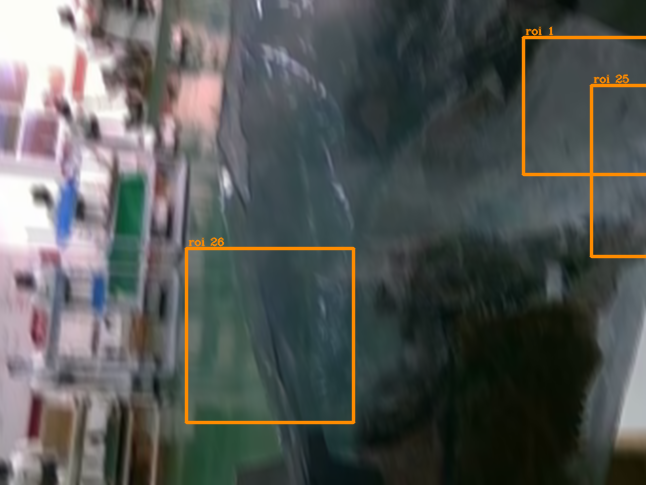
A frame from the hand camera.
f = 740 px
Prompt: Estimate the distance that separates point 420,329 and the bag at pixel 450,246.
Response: 1.9cm.

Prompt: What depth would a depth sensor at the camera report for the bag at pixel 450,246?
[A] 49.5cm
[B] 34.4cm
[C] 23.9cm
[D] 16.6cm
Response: D

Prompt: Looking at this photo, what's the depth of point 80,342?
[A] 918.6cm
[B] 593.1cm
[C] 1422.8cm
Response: B

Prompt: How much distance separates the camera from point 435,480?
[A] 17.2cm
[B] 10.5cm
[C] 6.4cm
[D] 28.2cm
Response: A

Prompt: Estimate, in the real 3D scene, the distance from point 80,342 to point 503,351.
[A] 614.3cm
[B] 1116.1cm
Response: A

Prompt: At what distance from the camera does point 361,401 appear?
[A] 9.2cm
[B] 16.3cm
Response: B

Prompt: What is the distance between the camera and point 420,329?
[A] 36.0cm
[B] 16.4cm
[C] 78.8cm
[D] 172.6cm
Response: B

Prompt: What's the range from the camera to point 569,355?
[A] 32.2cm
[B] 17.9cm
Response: B

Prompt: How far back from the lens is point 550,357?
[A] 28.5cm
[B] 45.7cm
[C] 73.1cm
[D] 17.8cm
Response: D

